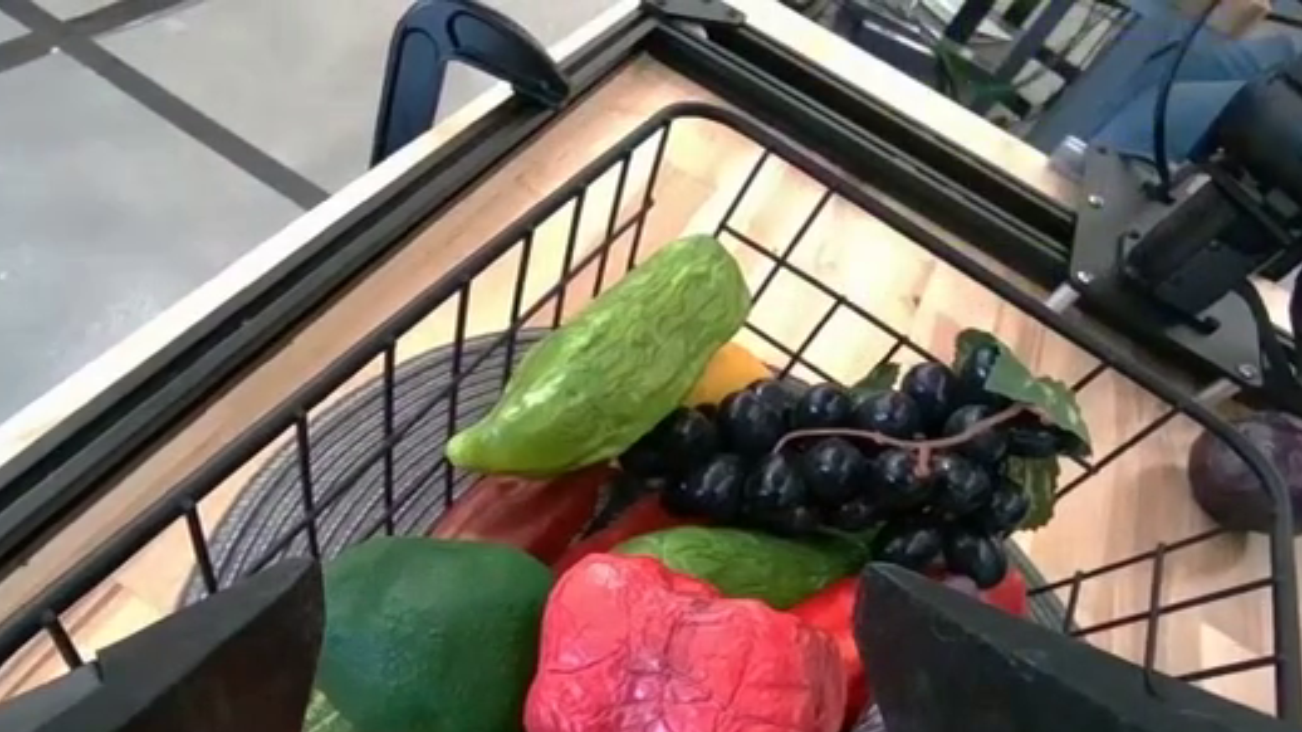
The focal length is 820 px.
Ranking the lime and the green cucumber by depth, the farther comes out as the green cucumber.
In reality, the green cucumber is 4 centimetres wide.
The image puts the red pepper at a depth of 15 centimetres.
